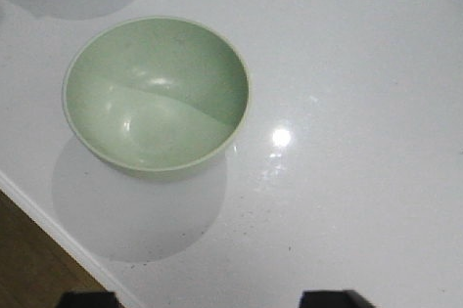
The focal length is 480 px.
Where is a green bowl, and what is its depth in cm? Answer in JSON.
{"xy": [155, 94], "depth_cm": 40.3}
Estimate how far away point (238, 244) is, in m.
0.350
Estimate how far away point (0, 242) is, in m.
1.078
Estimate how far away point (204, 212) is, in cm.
36.1
